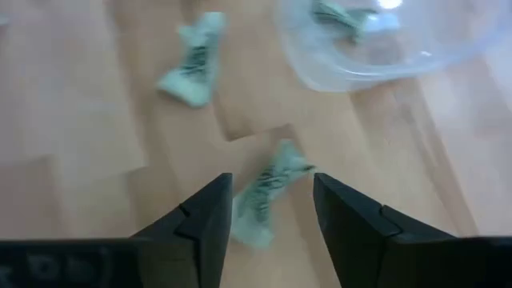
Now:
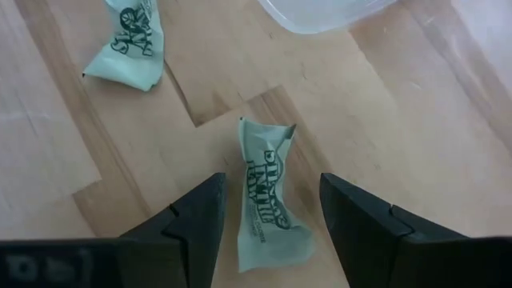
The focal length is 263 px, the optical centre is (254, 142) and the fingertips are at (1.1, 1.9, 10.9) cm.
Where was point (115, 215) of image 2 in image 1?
[154, 196]
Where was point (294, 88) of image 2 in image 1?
[304, 127]
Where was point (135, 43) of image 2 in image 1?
[196, 72]
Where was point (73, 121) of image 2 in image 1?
[133, 118]
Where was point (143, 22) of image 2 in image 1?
[207, 58]
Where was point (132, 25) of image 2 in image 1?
[198, 58]
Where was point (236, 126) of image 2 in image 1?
[256, 147]
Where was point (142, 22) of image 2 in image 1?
[206, 58]
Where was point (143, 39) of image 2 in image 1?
[202, 70]
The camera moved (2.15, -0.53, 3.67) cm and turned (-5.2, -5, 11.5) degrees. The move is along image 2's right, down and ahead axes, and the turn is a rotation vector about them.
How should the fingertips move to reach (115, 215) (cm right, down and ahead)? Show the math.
Same point in image 1: (154, 196)
Lens distortion: small
With the camera's turn undone = (154, 196) rotated by (5.2, 5, -11.5) degrees = (191, 186)
Parallax in x = 191 - 115 = 76 px
Pixels from centre = 191 - 254 = -63 px
Depth = (focal length * move right - pixels from centre * move ahead) / parallax = (263 * 2.15 - (-63) * 3.67) / 76 = (565.45 - (-231.21)) / 76 = 796.66 / 76 = 10.5 cm
Right of the camera = (x - centre x) * depth / focal length = (115 - 254) * 10.5 / 263 = -5.5 cm
Down from the camera = (y - centre y) * depth / focal length = (215 - 142) * 10.5 / 263 = 2.9 cm
From the fingertips = (right, down, depth) - fingertips = (-5.5, 2.9, 10.5) - (1.1, 1.9, 10.9) = (-6.6, 1.0, -0.4) cm
Between the fingers? no
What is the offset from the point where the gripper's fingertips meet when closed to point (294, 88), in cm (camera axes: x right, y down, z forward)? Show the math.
Same point in image 1: (304, 127)
Lens distortion: small
With the camera's turn undone = (304, 127) rotated by (5.2, 5, -11.5) degrees = (322, 90)
Parallax in x = 322 - 294 = 28 px
Pixels from centre = 322 - 254 = 68 px
Depth = (focal length * move right - pixels from centre * move ahead) / parallax = (263 * 2.15 - 68 * 3.67) / 28 = (565.45 - 249.56) / 28 = 315.89 / 28 = 11.3 cm
Right of the camera = (x - centre x) * depth / focal length = (294 - 254) * 11.3 / 263 = 1.7 cm
Down from the camera = (y - centre y) * depth / focal length = (88 - 142) * 11.3 / 263 = -2.3 cm
From the fingertips = (right, down, depth) - fingertips = (1.7, -2.3, 11.3) - (1.1, 1.9, 10.9) = (0.6, -4.2, 0.4) cm
Between the fingers? no
